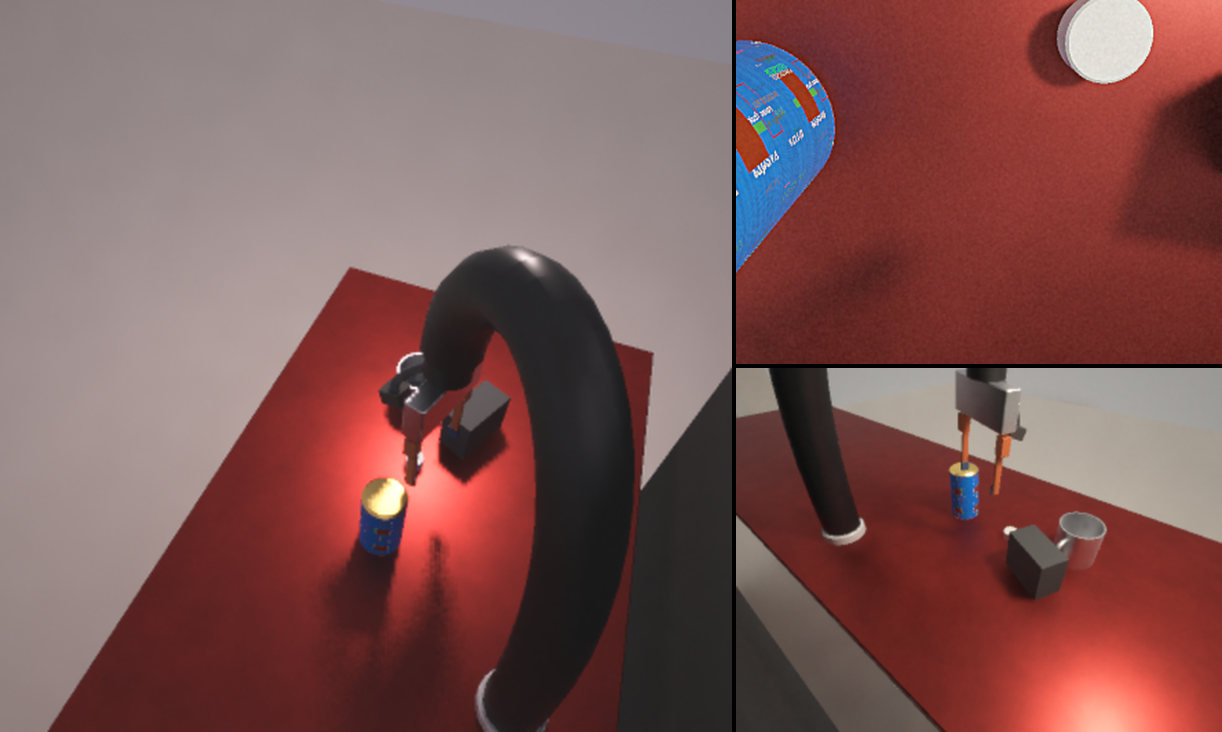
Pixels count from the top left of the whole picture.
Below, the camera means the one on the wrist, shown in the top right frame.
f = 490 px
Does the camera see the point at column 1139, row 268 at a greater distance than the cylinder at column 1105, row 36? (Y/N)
Y.
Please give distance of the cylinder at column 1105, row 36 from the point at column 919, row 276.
Approx. 5.4in.
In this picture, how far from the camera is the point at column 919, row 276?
Approx. 9.3in.
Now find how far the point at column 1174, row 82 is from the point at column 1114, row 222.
Approx. 2.6in.
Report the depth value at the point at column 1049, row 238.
Approx. 9.1in.
